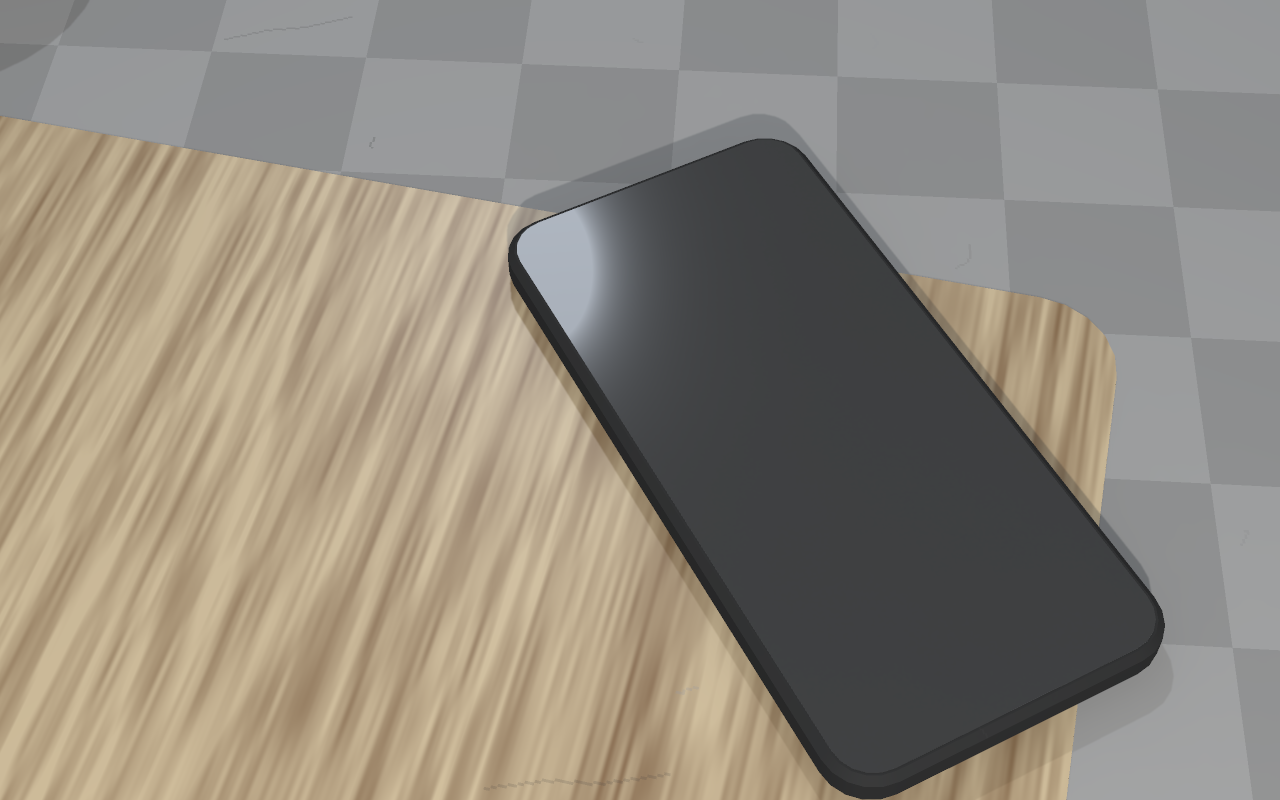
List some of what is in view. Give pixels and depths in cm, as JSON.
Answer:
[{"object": "phone", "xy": [832, 467], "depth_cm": 37.7}]

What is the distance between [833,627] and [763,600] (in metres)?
0.014

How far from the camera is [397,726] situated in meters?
0.354

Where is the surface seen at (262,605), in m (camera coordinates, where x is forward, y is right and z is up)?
(0.369, -0.072, -0.039)

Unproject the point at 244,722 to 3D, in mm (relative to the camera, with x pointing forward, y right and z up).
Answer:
(354, -73, -59)

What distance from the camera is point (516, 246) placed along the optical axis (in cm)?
41.3

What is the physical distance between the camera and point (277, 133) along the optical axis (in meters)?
0.446

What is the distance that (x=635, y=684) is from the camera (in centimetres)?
35.8

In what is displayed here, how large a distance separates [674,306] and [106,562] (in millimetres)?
125

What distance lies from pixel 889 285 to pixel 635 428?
0.213 ft

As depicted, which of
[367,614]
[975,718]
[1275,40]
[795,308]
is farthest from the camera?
[1275,40]

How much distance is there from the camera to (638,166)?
439 mm

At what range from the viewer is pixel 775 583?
0.362 metres

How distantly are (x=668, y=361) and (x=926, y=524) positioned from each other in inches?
2.49

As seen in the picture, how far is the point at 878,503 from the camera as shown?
37.2 centimetres

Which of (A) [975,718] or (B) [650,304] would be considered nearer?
(A) [975,718]

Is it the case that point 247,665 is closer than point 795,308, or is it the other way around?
point 247,665

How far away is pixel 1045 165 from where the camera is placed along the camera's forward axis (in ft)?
1.436
